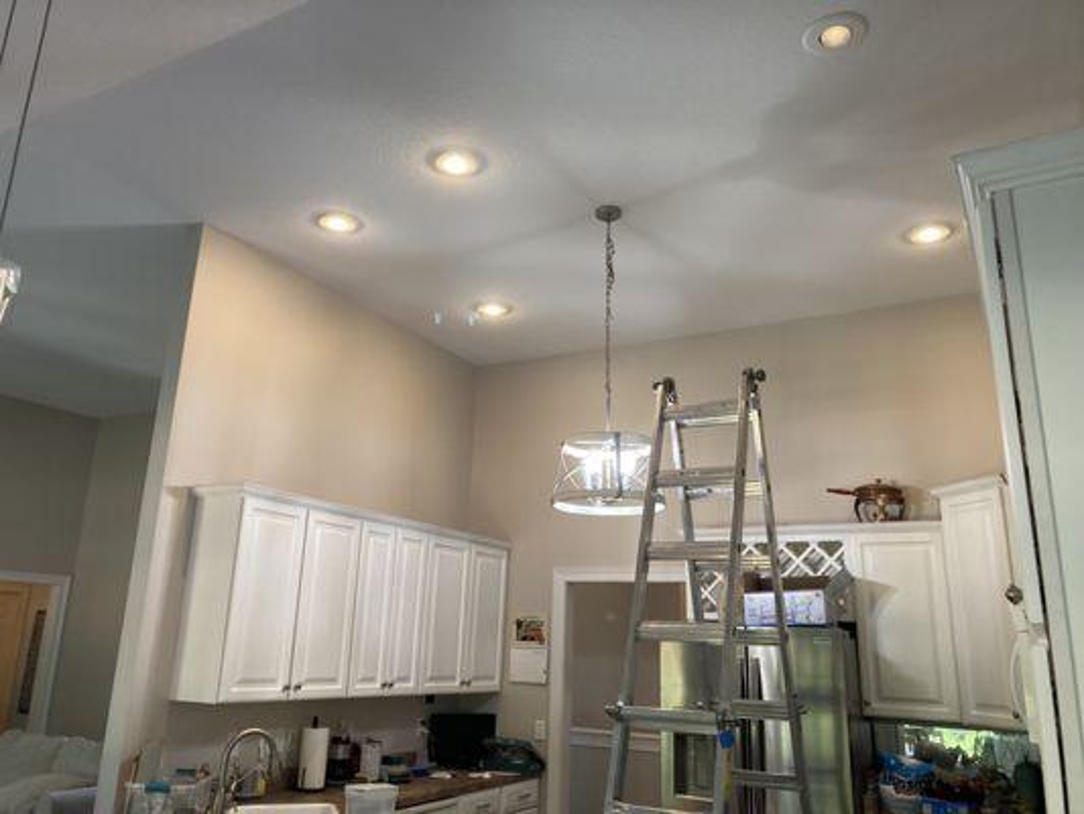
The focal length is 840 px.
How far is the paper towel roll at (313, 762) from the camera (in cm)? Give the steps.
Endpoints: (316, 726), (310, 790)
Physical span ≈ 31.5 cm
Apparent span = √((316 - 310)² + (790 - 726)²) = 64 px
Distance from the camera = focal length × physical span / apparent span = 840 × 31.5 / 64 = 413.4 cm
